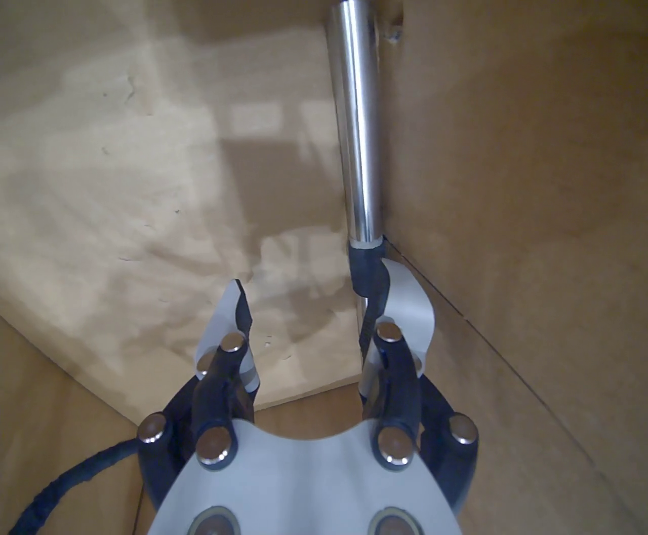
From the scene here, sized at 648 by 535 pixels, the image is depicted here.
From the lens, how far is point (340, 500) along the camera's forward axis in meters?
0.059
